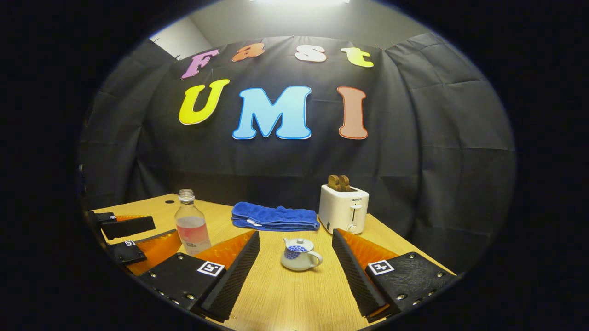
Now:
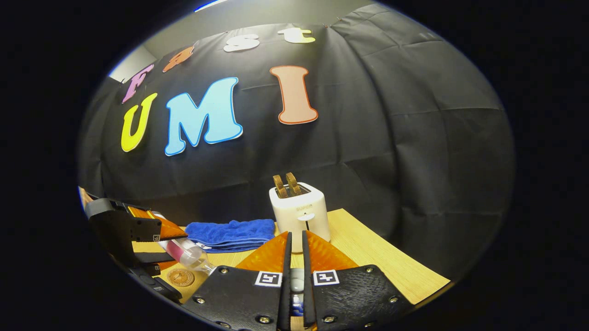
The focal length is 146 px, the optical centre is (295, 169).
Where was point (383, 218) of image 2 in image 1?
[400, 225]
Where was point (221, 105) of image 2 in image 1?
[295, 108]
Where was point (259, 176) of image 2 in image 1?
[313, 174]
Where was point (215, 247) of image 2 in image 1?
[265, 225]
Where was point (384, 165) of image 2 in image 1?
[410, 184]
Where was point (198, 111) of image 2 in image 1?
[272, 108]
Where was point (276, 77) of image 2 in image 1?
[341, 96]
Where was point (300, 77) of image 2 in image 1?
[360, 99]
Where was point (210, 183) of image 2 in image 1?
[270, 171]
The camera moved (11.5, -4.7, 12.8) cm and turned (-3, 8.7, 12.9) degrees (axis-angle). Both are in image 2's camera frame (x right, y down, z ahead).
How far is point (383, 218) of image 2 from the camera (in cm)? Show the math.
Same point in image 1: (400, 225)
Lens distortion: too large to triangulate
Depth ~ 48.5 cm
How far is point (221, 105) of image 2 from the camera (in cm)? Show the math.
Same point in image 1: (295, 108)
Lens distortion: too large to triangulate
Depth ~ 45.7 cm
